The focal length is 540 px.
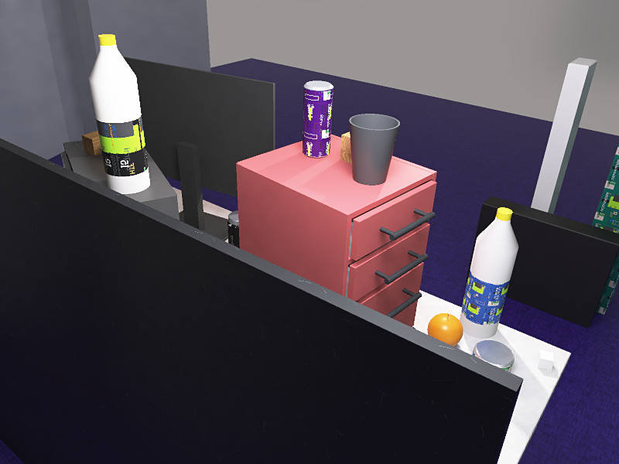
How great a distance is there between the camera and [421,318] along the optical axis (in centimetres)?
131.0

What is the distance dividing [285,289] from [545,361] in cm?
78.5

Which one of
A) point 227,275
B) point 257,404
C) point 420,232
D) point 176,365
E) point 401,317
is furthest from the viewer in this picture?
point 401,317

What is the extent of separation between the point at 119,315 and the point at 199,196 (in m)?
0.686

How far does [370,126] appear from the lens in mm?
937

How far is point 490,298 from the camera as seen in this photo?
46.98 inches

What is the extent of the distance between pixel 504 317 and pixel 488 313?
146.7 cm

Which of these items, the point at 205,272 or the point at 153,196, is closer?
the point at 205,272

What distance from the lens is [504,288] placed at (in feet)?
3.892

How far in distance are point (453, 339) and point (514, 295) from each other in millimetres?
1649

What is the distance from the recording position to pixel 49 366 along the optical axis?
1.256m

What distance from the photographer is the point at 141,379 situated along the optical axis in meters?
0.969

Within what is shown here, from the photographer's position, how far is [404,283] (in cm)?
102.7

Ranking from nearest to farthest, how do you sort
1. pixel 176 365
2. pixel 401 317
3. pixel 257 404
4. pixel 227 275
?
1. pixel 227 275
2. pixel 257 404
3. pixel 176 365
4. pixel 401 317

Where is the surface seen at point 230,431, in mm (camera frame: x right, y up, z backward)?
(-123, -310, -841)

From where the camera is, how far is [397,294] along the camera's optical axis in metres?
1.023

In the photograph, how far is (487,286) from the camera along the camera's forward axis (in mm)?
1181

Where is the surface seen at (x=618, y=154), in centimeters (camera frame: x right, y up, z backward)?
(130.7, 32.9, -228.7)

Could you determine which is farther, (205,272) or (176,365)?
(176,365)

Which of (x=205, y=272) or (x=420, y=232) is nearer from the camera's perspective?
(x=205, y=272)

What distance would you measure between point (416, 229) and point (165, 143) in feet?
2.847

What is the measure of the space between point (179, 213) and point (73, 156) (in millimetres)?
453

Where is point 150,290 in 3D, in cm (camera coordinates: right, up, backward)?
(-24.1, -8.9, -82.1)
